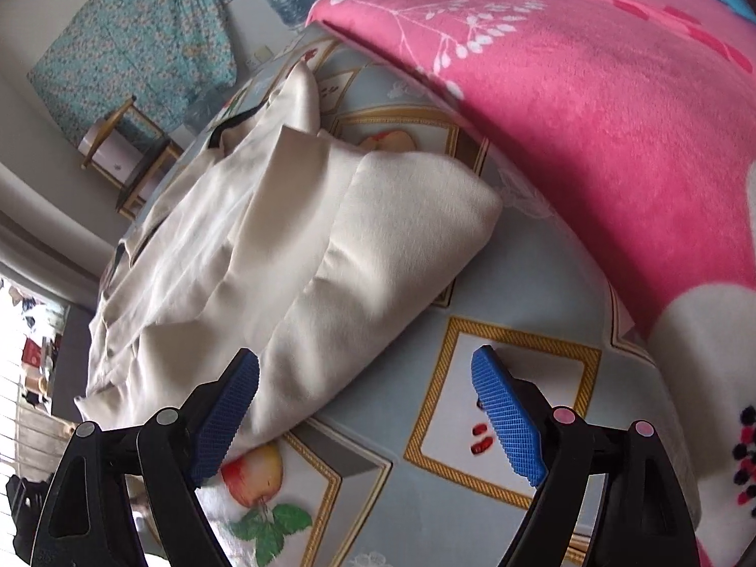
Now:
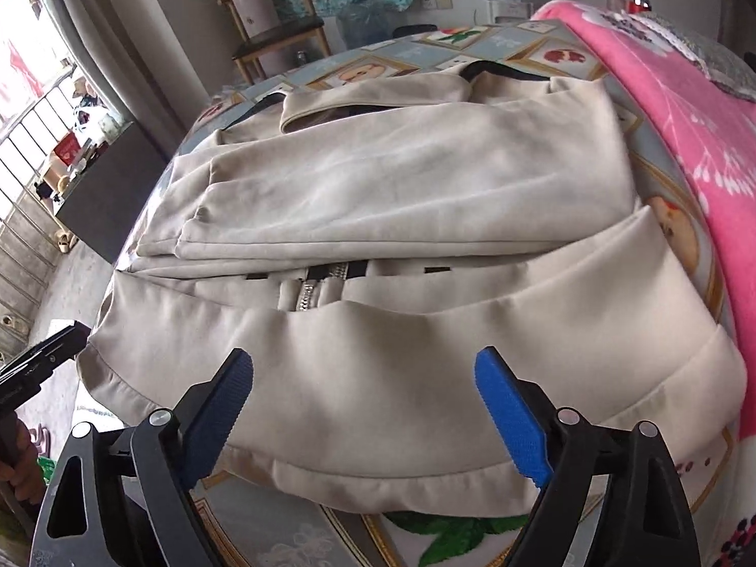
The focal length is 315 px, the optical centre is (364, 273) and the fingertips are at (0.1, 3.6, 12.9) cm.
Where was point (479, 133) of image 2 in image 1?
[216, 187]
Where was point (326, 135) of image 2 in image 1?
[148, 256]
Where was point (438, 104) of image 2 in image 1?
[196, 183]
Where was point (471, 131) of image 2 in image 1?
[213, 188]
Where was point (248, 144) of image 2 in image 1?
[116, 291]
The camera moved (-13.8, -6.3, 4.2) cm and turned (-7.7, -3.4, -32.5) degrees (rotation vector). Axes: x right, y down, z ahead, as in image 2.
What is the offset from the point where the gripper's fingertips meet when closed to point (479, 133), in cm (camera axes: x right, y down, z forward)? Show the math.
Match in image 1: (216, 187)
Lens distortion: too large to triangulate
Depth ≈ 21.2 cm
Right of the camera ≈ 8.8 cm
Down from the camera ≈ -10.7 cm
Offset = (right, down, depth) - fingertips = (8.8, -10.7, 21.2) - (0.1, 3.6, 12.9) = (8.7, -14.3, 8.3) cm
If I closed now, would that point be between the fingertips? no
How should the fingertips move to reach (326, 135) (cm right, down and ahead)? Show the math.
Match in image 1: (148, 256)
Lens distortion: too large to triangulate
Depth ≈ 26.2 cm
Right of the camera ≈ -3.4 cm
Down from the camera ≈ -12.3 cm
Offset = (right, down, depth) - fingertips = (-3.4, -12.3, 26.2) - (0.1, 3.6, 12.9) = (-3.5, -15.9, 13.3) cm
If I closed now, would that point be between the fingertips? no
